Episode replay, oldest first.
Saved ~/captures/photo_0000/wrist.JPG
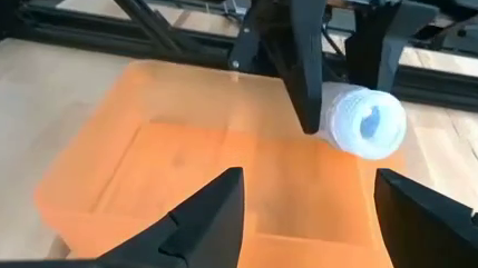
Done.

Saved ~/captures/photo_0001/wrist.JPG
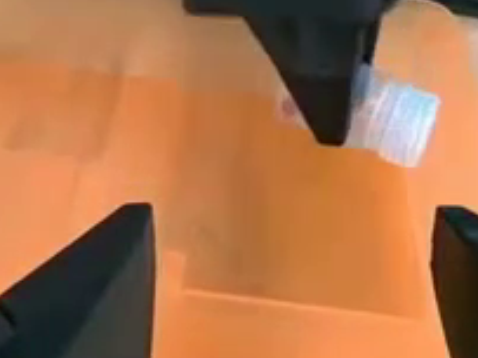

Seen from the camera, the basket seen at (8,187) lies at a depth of 32.3 centimetres.
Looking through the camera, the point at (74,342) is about 6.9 centimetres away.
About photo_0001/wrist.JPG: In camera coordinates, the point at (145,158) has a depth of 34.8 centimetres.
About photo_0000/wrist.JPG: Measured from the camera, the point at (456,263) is 6.2 centimetres away.
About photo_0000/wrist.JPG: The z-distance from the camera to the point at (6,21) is 48.9 centimetres.
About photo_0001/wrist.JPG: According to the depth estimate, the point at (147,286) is 9.7 centimetres from the camera.
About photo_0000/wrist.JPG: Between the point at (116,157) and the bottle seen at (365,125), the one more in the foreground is the bottle seen at (365,125).
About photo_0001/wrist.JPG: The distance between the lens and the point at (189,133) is 36.5 centimetres.
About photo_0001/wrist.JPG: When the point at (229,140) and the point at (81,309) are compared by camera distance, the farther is the point at (229,140).
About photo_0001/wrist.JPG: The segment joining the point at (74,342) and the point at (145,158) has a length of 28.2 centimetres.
